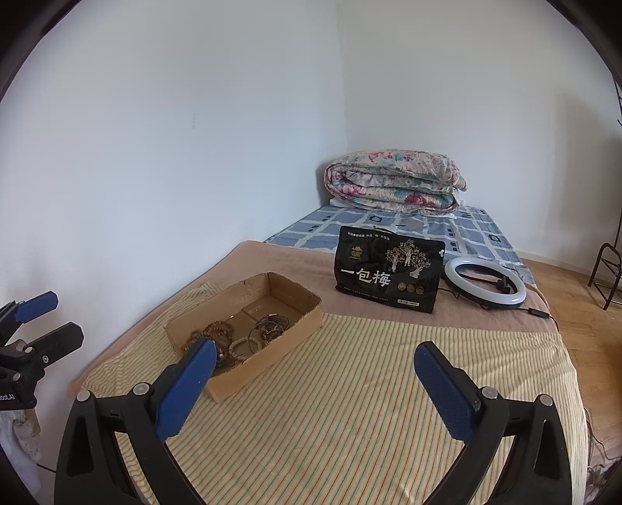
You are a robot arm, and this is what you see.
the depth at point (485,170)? 119.1 cm
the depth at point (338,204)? 128.5 cm
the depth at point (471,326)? 40.7 cm
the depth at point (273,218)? 96.3 cm
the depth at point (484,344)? 35.3 cm
